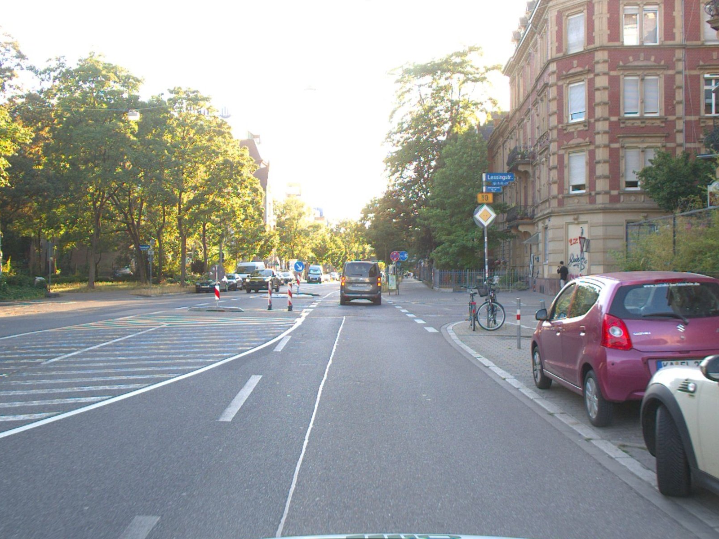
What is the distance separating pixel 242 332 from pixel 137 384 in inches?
308

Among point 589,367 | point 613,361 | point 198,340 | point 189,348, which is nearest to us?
point 613,361

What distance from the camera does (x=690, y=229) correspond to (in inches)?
632

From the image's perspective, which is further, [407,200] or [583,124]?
[407,200]

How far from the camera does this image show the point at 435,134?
55774 millimetres

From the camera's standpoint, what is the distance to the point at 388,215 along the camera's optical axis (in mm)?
68411

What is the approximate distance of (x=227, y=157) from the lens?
165 feet

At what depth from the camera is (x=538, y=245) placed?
147 ft

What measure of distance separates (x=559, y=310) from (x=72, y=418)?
18.9ft

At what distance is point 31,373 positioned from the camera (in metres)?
9.99

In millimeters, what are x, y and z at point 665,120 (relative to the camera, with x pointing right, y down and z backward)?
(15520, -7205, -36634)

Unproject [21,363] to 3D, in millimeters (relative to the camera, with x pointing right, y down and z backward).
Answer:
(-5209, 1380, -11241)

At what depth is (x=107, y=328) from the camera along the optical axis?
18025 mm

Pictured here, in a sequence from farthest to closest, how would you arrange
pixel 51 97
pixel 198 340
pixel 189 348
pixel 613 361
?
pixel 51 97 → pixel 198 340 → pixel 189 348 → pixel 613 361

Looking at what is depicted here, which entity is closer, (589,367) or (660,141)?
(589,367)

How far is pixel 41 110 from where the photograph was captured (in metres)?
46.4

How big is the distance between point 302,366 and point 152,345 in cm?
424

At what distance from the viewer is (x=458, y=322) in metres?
20.9

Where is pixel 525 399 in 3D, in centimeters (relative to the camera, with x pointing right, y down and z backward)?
(199, 148, -867)

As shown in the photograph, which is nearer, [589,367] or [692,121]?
[589,367]

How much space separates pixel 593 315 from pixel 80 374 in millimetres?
6900

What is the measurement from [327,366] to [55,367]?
13.4ft

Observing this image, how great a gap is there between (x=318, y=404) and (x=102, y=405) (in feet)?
7.74
